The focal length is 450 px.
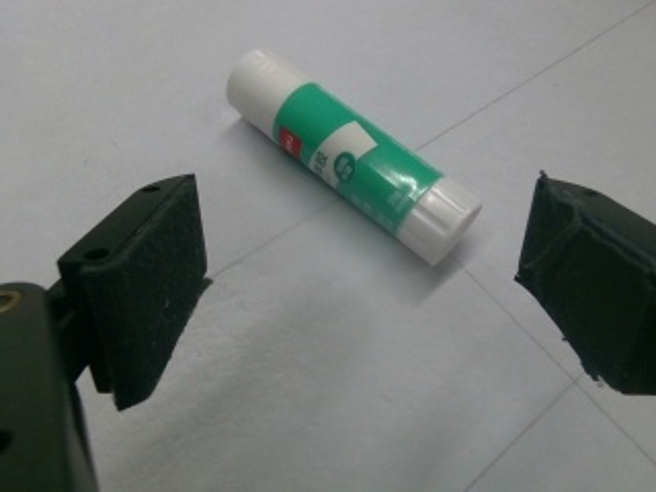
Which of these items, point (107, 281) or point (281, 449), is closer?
point (107, 281)

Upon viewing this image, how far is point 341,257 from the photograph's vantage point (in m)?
0.148

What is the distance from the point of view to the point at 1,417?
52mm

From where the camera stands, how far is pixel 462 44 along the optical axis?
197 mm

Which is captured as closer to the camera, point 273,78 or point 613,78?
point 273,78

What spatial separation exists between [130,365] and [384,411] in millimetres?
74

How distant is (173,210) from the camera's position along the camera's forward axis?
0.093 metres

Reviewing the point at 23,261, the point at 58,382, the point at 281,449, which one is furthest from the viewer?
the point at 23,261

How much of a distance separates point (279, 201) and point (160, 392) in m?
0.072

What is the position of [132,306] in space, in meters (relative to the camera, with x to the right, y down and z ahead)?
(-0.033, 0.010, 0.076)

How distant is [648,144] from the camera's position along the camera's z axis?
17.2 centimetres

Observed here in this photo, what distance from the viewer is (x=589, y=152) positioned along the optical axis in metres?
0.169

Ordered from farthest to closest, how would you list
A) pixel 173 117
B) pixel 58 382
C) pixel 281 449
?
1. pixel 173 117
2. pixel 281 449
3. pixel 58 382

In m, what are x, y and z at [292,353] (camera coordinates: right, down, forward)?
(-0.011, 0.032, 0.133)

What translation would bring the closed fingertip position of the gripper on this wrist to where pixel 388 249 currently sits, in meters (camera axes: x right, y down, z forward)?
(0.014, 0.006, 0.042)

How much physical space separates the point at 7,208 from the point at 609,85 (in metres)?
0.240

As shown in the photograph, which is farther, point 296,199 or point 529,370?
point 296,199

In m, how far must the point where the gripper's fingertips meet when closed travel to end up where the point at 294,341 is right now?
0.046

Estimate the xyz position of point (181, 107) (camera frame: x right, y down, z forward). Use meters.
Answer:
(-0.058, -0.055, 0.177)

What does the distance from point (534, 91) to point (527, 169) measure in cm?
4.2

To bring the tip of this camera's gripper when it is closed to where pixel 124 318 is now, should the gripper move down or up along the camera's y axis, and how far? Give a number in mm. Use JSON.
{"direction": "down", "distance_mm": 17}

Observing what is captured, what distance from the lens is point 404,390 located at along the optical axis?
0.128 meters

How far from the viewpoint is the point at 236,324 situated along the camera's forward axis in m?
0.136

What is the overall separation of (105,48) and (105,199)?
8.0 centimetres

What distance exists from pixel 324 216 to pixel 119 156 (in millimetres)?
80

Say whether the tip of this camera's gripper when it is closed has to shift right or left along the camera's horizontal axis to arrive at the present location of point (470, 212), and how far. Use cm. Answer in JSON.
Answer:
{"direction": "right", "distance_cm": 3.6}

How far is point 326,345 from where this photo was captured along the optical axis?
13.4cm
